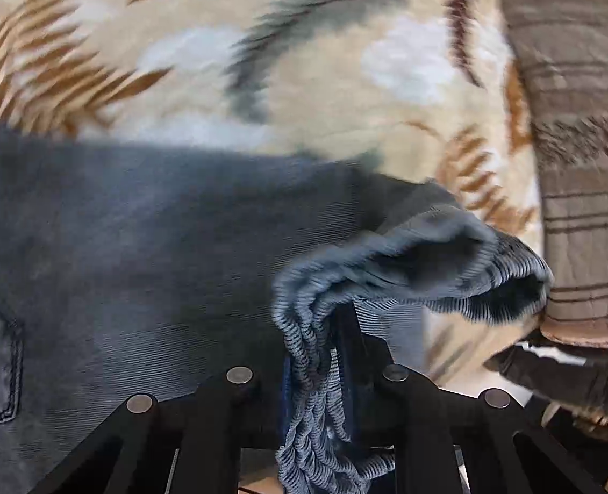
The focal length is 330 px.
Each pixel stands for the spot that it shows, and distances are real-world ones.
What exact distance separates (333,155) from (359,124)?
0.037m

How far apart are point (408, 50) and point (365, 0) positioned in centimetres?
6.7

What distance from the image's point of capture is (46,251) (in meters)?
0.149

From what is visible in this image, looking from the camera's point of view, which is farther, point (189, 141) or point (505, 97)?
point (505, 97)

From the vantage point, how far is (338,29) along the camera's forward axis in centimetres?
24.9

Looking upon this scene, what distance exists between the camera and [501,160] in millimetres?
311

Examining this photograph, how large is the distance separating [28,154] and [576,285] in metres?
0.526

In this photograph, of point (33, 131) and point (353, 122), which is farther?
point (353, 122)

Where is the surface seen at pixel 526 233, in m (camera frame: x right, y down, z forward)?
(0.250, -0.012, 0.323)

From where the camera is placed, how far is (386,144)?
258mm

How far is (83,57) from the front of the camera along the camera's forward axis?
17.1 centimetres

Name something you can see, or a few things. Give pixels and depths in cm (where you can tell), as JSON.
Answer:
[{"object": "leafy blanket", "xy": [202, 36], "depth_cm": 20.6}, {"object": "pants", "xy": [122, 245]}]

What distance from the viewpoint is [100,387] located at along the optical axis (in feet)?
0.517

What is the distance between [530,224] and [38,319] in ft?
1.483

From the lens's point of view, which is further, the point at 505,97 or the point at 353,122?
the point at 505,97

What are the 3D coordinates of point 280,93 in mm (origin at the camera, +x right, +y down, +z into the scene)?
(-17, -111, 229)

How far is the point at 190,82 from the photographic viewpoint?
0.204 meters

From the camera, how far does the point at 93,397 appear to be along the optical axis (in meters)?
0.155
